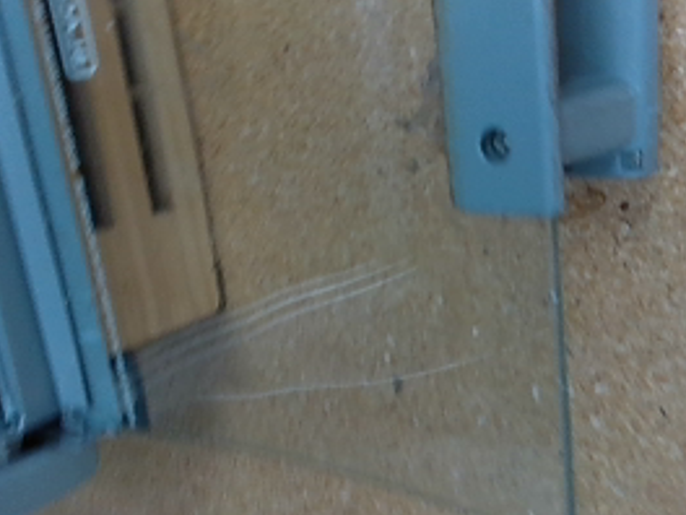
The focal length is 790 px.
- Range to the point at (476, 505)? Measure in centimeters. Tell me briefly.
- The point at (476, 505) sits 26.1 centimeters from the camera.
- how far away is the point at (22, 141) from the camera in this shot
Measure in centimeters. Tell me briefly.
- From the lens, the point at (22, 141) is about 23.9 centimeters away.
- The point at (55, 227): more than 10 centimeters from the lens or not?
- Yes
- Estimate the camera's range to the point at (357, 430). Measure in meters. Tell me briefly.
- The point at (357, 430) lies at roughly 0.286 meters from the camera.
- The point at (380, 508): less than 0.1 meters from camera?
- No
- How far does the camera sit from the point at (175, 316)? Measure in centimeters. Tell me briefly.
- From the lens, the point at (175, 316) is about 29.5 centimeters away.
